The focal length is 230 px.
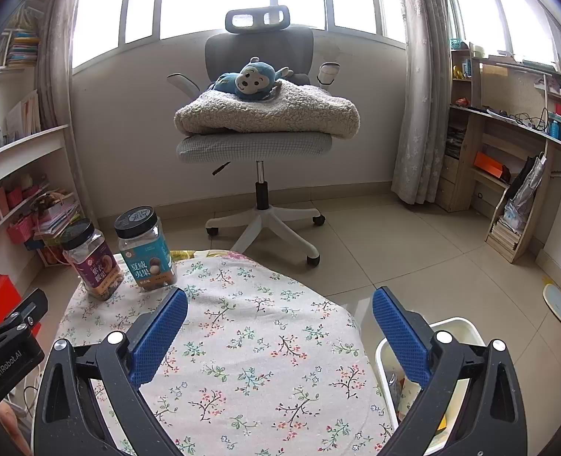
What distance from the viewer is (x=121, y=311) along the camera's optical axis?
14.55 inches

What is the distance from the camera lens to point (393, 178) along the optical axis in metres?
1.36

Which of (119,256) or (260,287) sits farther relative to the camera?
(119,256)

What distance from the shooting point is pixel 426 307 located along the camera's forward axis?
0.66 m

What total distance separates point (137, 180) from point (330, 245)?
3.734 feet

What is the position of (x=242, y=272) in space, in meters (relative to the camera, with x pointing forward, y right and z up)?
(0.497, -0.085, -0.098)

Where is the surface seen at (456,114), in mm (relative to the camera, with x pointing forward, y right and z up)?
(1049, 1186, 763)

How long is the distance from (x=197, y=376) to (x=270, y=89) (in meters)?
0.76

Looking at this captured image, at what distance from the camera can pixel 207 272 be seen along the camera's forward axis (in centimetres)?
47.8

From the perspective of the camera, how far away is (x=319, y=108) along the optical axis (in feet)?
1.82

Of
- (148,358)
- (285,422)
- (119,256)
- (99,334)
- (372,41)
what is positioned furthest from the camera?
(372,41)

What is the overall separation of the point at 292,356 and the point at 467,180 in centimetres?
162.2

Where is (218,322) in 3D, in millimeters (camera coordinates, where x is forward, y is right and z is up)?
(373, -111, -169)

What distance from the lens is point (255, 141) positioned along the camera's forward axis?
1.953 ft

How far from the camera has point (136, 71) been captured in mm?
837

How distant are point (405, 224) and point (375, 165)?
48.8 cm

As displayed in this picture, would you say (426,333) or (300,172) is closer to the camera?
(426,333)

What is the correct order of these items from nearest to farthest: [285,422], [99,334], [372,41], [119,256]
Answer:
1. [285,422]
2. [99,334]
3. [119,256]
4. [372,41]

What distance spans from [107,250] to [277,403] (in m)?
0.46

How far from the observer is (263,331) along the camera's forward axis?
356 millimetres

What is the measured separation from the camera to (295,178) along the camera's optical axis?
137.0 cm

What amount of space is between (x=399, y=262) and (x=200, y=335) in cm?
84.2
